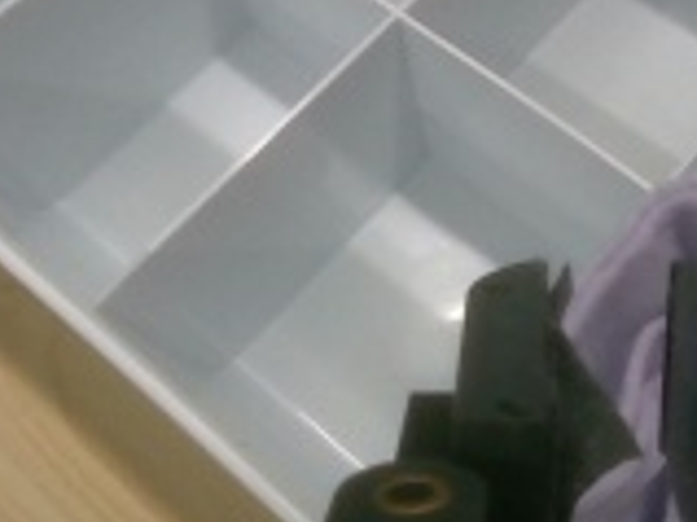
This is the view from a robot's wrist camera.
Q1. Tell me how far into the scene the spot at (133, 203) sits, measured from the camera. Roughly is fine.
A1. 0.24 m

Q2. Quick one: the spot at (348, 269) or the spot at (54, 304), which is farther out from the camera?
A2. The spot at (348, 269)

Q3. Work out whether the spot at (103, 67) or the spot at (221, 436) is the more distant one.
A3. The spot at (103, 67)

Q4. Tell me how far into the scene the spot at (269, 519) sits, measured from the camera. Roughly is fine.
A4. 0.21 m

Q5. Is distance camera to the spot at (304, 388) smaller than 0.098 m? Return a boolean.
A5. False

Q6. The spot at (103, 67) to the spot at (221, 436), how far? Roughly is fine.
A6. 0.12 m

